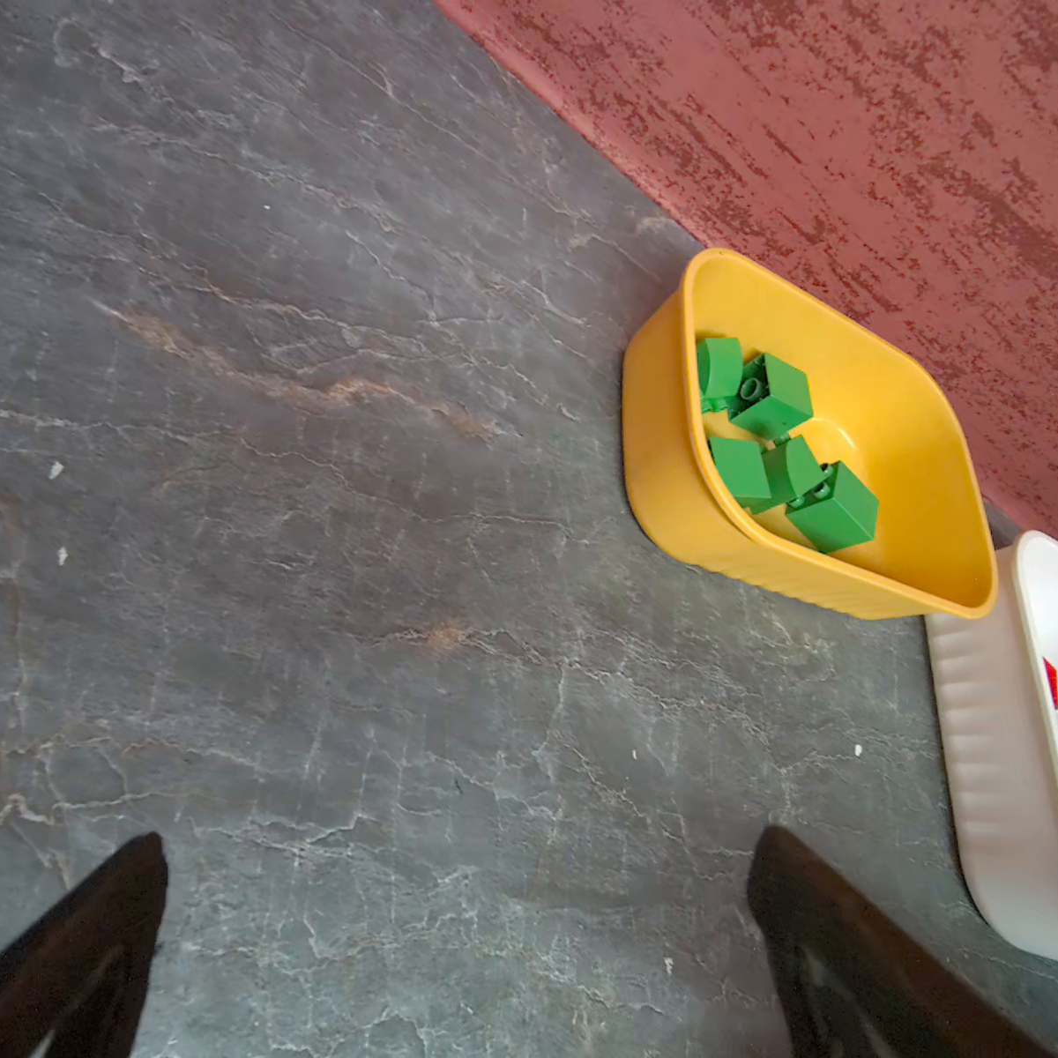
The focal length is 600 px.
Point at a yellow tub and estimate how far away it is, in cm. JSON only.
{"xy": [884, 424], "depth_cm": 41.6}
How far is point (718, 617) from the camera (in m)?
0.333
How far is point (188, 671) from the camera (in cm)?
20.9
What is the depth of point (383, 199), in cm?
31.5
